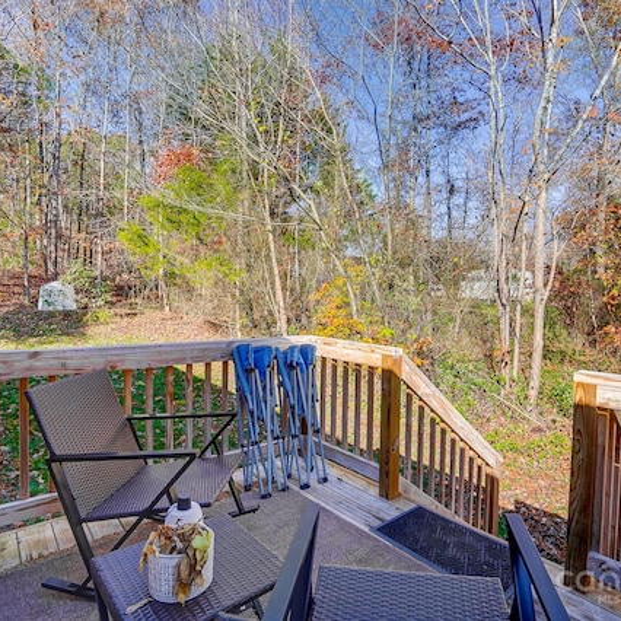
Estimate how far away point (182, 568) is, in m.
1.399
